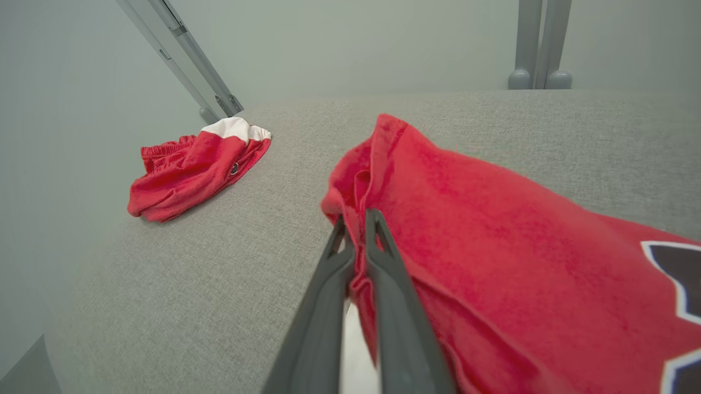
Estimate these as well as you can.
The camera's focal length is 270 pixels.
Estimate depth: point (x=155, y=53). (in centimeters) approximately 86.2 cm
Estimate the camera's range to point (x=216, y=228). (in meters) approximately 0.298 m
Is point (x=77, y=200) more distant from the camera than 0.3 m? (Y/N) Y
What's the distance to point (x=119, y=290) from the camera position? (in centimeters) approximately 29.3 cm
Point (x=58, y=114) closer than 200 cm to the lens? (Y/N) Y
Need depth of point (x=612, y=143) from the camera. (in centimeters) approximately 21.7 cm
